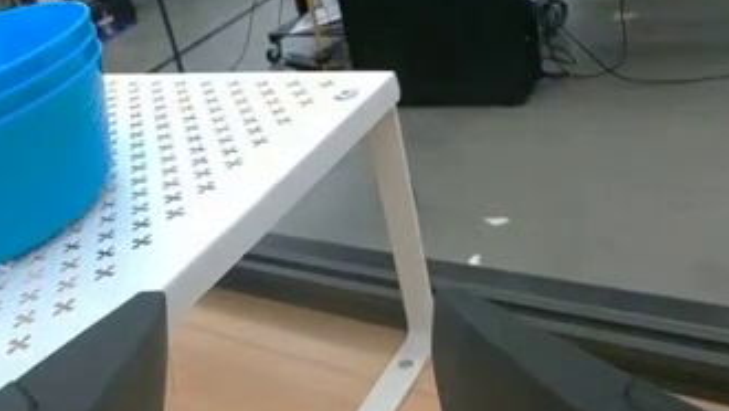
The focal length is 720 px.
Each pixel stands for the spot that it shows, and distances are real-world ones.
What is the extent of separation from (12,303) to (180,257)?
0.05m

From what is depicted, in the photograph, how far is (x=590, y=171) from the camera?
2.23 meters

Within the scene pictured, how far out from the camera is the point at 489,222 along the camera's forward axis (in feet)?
6.90

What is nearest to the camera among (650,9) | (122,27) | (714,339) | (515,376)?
(515,376)

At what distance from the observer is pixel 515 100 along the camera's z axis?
8.908 feet

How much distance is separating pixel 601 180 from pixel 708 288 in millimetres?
524

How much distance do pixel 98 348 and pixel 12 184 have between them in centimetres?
14.1

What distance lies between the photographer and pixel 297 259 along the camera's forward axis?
448mm

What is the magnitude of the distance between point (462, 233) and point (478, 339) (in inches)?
78.97

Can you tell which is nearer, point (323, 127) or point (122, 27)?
point (323, 127)

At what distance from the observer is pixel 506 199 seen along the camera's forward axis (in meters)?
2.19

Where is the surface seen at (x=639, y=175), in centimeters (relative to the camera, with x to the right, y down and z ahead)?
(75.6, -8.5, 217.3)

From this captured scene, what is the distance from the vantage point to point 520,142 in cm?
247.0

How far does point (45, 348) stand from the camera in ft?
0.57

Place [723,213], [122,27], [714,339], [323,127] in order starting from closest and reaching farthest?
[323,127], [714,339], [723,213], [122,27]

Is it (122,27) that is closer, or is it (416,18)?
(416,18)

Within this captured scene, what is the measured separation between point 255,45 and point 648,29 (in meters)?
1.85

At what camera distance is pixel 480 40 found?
2.61 m

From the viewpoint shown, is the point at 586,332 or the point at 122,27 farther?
the point at 122,27

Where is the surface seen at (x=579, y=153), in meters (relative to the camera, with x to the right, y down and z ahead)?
(0.640, -0.159, 2.330)

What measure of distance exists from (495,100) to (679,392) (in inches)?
98.12

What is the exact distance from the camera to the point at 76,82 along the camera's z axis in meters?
0.20

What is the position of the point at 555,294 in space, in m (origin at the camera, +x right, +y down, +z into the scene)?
(0.090, 0.043, 0.368)
